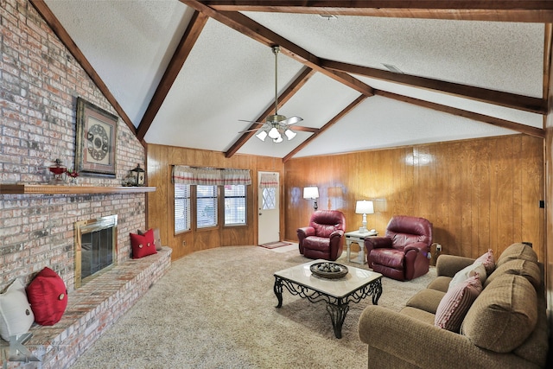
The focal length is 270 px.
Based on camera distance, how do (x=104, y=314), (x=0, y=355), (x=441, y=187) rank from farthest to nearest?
1. (x=441, y=187)
2. (x=104, y=314)
3. (x=0, y=355)

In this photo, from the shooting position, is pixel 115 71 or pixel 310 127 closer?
pixel 115 71

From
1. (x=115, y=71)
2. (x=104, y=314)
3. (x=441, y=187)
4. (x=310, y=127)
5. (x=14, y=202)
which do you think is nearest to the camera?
(x=14, y=202)

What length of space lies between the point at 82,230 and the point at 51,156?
35.7 inches

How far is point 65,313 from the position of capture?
2.45 meters

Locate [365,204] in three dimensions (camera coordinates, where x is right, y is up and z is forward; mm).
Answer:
(1764, -396, 5281)

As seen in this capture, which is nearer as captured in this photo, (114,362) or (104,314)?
(114,362)

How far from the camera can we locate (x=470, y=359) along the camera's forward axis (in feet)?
4.79

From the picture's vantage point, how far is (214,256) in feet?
18.5

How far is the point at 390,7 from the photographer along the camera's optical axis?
1.70 m

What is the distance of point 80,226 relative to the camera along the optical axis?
3012 millimetres

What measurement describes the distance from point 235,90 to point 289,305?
3.27m

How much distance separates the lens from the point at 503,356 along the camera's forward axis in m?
1.40

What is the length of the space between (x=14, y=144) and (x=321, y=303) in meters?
3.48

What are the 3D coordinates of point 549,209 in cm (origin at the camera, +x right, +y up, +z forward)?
(214, -20, 207)

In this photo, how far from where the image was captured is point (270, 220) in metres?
7.16

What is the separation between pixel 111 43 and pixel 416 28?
3.01m

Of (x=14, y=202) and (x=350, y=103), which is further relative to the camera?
(x=350, y=103)

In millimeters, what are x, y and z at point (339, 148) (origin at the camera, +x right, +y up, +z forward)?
(1465, 848, 6199)

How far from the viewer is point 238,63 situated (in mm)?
3688

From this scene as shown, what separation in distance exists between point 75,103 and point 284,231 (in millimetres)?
5623

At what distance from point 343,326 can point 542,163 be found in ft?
12.4

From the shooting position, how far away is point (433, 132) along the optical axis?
4.75 metres
